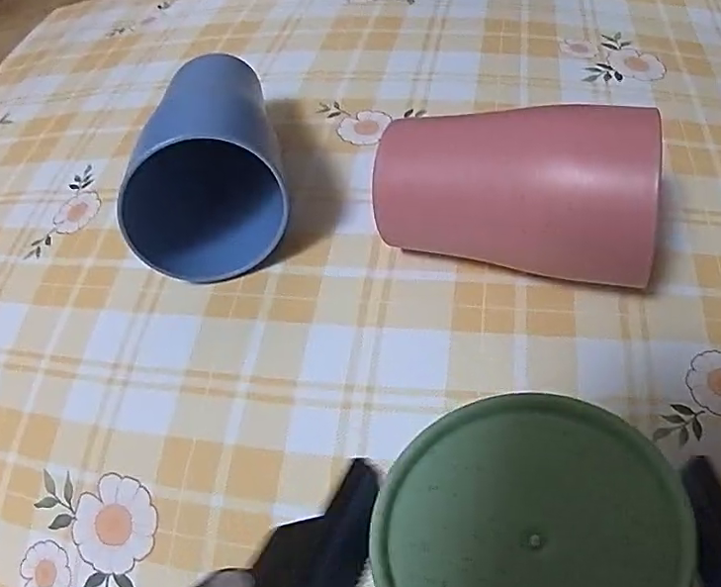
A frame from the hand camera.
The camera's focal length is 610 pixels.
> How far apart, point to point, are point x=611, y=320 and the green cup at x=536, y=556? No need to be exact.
Roughly 6 in.
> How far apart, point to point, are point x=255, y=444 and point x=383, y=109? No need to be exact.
Roughly 8 in.
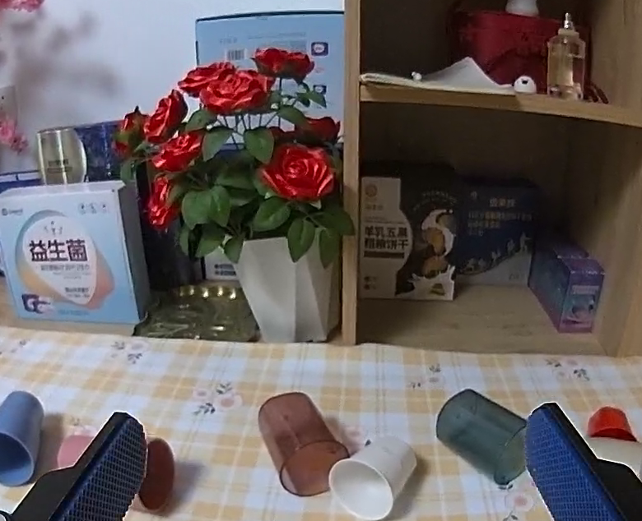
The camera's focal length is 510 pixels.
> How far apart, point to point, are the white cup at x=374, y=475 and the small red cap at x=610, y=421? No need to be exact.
Roughly 10 in.
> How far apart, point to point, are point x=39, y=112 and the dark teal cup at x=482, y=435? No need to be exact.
Roughly 43 in.
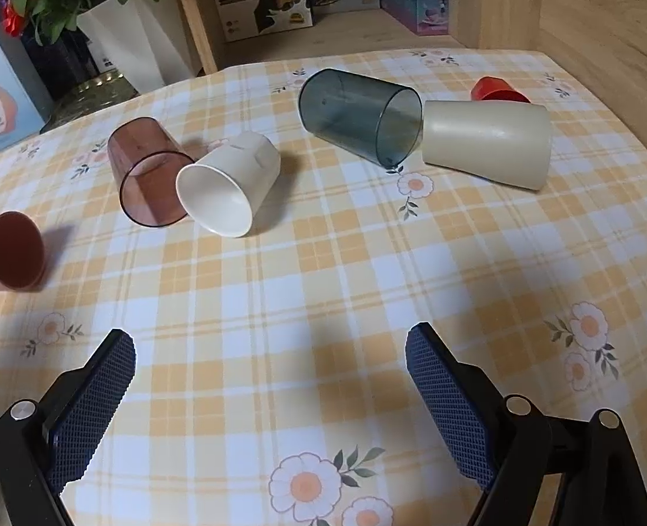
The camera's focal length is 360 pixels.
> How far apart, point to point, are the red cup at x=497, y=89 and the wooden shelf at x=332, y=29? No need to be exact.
Roughly 17 in.
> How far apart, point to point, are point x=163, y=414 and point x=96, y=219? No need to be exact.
Roughly 8 in.
